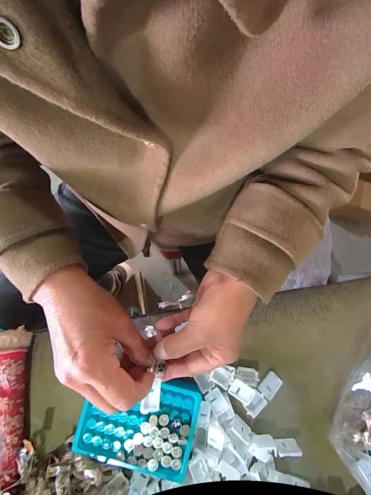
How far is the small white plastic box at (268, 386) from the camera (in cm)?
28.2
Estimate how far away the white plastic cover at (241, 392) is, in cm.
27.5
